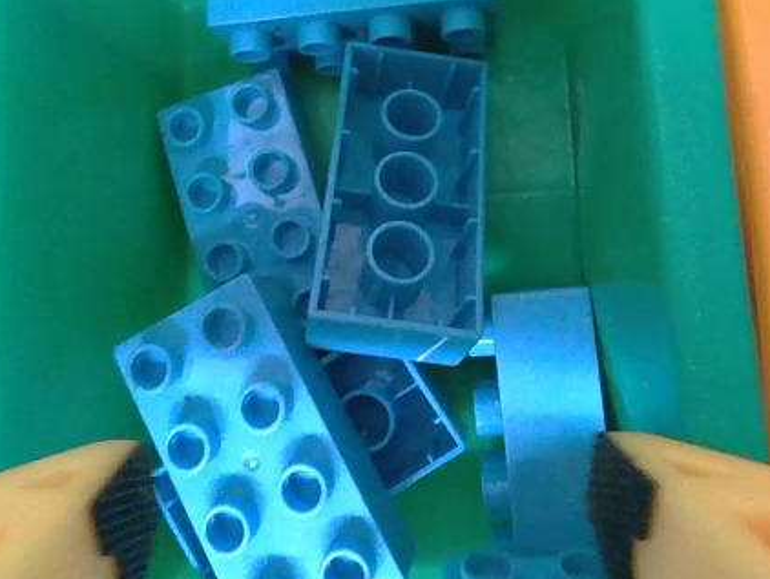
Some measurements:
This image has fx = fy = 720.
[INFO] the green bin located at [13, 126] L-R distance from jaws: 6.0 cm left
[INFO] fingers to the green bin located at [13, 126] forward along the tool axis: 4.4 cm
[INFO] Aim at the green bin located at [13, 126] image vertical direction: Up
